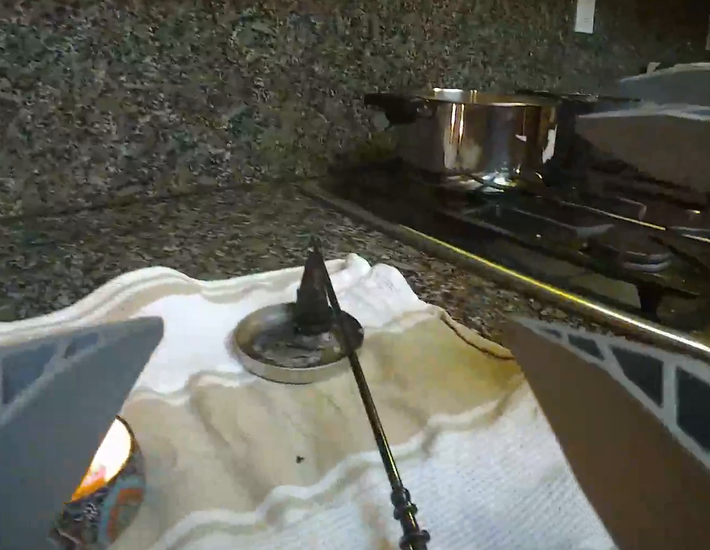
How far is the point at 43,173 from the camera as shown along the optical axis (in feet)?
1.793

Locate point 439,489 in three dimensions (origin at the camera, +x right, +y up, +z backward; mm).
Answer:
(38, -96, -244)

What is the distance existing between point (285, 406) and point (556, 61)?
100.4 cm

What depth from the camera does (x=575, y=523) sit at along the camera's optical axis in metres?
0.224

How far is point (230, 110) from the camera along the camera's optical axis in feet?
2.139

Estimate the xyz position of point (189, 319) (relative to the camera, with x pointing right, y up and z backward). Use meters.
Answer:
(-0.111, -0.033, -0.361)

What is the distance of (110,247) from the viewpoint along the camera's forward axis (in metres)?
0.494

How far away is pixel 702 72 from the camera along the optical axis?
0.250 meters

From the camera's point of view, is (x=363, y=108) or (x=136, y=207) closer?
(x=136, y=207)

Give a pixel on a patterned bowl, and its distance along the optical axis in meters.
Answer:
[106,495], 0.192 meters

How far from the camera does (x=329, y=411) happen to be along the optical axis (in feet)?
0.962

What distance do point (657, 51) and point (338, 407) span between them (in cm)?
144.5

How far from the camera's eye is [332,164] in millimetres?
781

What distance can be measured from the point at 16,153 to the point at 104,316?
0.293 meters

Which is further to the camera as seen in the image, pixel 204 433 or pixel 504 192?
pixel 504 192

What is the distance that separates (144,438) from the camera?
0.846 feet

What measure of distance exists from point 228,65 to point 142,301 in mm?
387

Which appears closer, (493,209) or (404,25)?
(493,209)
